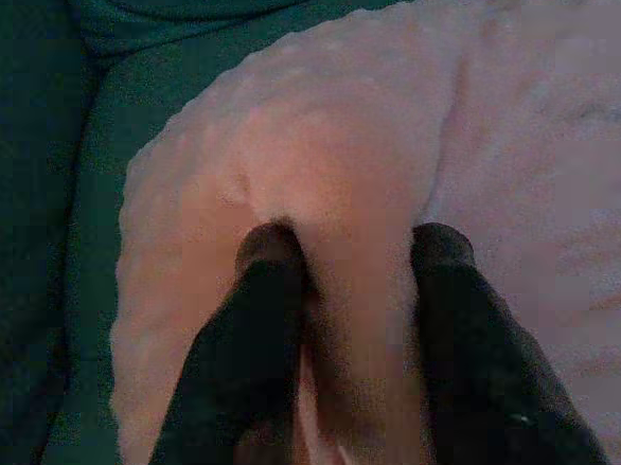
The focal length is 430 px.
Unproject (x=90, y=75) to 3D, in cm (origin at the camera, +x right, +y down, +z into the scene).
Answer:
(-17.1, -12.2, 33.5)

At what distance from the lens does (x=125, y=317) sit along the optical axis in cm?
13.4

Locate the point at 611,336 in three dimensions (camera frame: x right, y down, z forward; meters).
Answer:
(0.064, 0.022, 0.089)

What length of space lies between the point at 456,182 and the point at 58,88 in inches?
11.45

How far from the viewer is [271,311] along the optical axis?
2.60 inches

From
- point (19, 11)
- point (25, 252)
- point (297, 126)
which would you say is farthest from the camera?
point (19, 11)

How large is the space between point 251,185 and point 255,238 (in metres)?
0.023

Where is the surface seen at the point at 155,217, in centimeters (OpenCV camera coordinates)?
(-5.0, -0.5, 14.0)

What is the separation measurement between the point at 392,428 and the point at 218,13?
13.20 inches

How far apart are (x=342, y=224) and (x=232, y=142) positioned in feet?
0.158

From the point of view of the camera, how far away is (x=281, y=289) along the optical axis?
0.069 m

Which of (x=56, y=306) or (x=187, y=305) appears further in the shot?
(x=56, y=306)

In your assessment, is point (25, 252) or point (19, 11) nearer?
point (25, 252)

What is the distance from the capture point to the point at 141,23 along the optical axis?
1.085ft

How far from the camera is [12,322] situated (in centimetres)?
19.9

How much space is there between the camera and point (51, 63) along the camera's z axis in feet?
0.967

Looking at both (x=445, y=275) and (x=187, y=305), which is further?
(x=187, y=305)

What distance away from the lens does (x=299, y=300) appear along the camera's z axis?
0.071 metres

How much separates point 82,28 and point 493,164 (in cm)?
34.9

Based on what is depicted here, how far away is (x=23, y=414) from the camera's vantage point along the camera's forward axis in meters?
0.185

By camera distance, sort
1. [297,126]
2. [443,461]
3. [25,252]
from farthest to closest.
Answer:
[25,252]
[297,126]
[443,461]

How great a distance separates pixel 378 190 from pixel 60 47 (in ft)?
1.062

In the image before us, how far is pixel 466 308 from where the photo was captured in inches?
2.58
